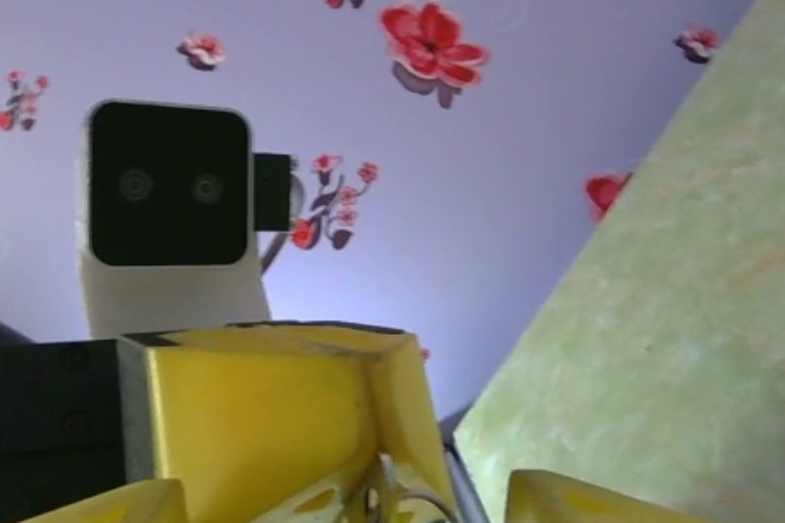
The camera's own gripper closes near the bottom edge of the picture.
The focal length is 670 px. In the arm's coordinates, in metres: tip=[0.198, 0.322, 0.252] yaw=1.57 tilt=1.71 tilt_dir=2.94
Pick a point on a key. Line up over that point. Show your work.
Key: pixel (372, 515)
Going straight down, the gripper lands at: (346, 506)
Gap right in the image: about 0.001 m
Gap up in the image: about -0.001 m
Image right, in the arm's axes = (cos(yaw), sin(yaw)) = (cos(1.57), sin(1.57)) = (0.001, 1.000)
Image up, in the arm's axes = (-sin(yaw), cos(yaw)) = (-1.000, 0.001)
Move = gap right * image right + gap up * image up = 0.001 * (0.001, 1.000) + (-0.001) * (-1.000, 0.001) = (0.001, 0.001) m
Goal = tip + move = (0.198, 0.322) + (0.001, 0.001) = (0.199, 0.323) m
Length of the move = sqrt(0.001^2 + 0.001^2) = 0.001 m
Lined up before the move (within 0.02 m)? 0.001 < 0.02, so yes
